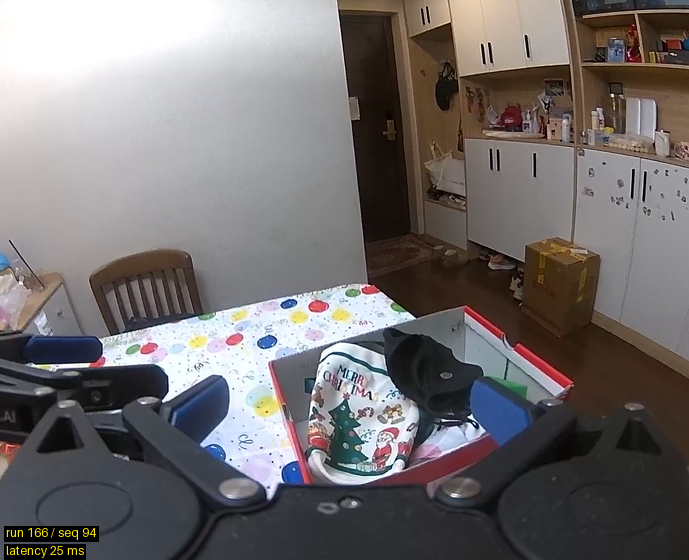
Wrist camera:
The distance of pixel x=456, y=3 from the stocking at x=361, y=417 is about 9.1 ft.
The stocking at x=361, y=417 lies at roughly 1.2 ft from the camera.
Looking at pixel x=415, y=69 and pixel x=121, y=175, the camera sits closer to pixel x=121, y=175.
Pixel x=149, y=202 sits 4.1 ft from the camera.
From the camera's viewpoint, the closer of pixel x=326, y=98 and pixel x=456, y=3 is pixel x=326, y=98.
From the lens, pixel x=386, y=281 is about 8.8 ft away.
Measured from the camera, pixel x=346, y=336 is 2.2 ft away.
